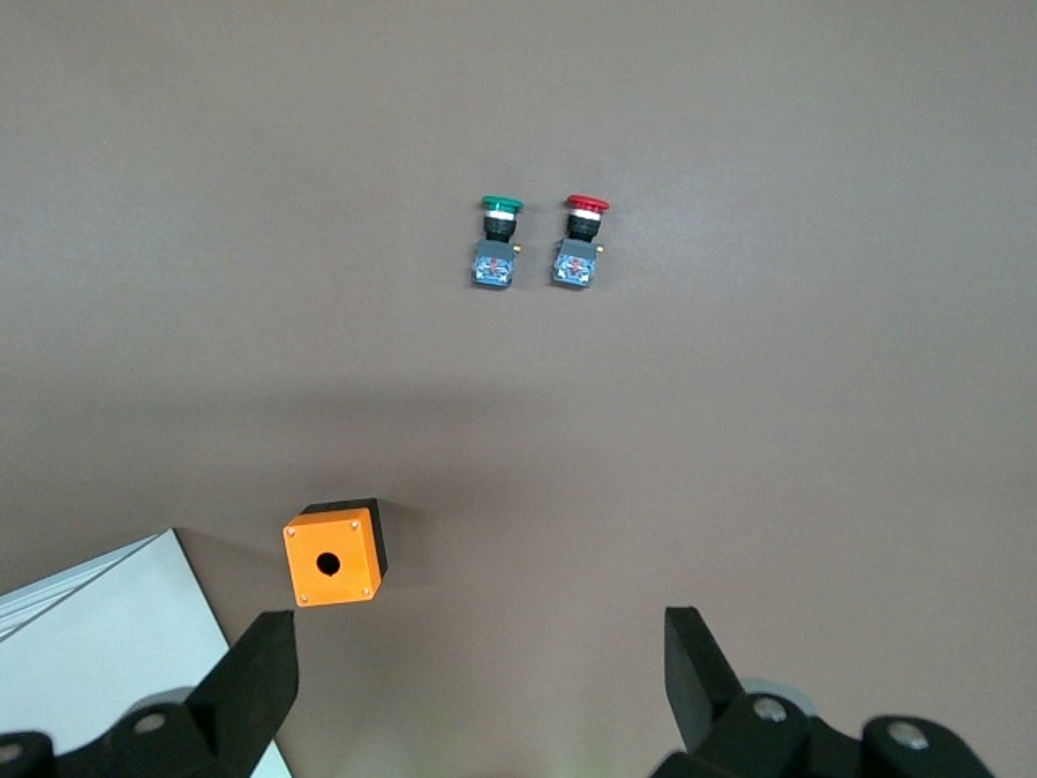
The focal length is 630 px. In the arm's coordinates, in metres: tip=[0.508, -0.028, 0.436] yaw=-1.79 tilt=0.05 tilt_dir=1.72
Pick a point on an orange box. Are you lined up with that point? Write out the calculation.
Orange box: at (332, 542)
Going straight down, the gripper lands at: (527, 392)
Error right in the image ≈ -0.176 m
Error up in the image ≈ -0.127 m
Image right, in the arm's axes = (cos(yaw), sin(yaw)) = (cos(-1.79), sin(-1.79)) = (-0.217, -0.976)
Image up, in the arm's axes = (-sin(yaw), cos(yaw)) = (0.976, -0.217)
Move = error right * image right + error up * image up = -0.176 * (-0.217, -0.976) + (-0.127) * (0.976, -0.217) = (-0.086, 0.199) m
Goal = tip + move = (0.508, -0.028) + (-0.086, 0.199) = (0.422, 0.171) m
Distance to move = sqrt((-0.086)^2 + 0.199^2) = 0.217 m
Lined up (within 0.02 m)? 0.217 >= 0.02, so no
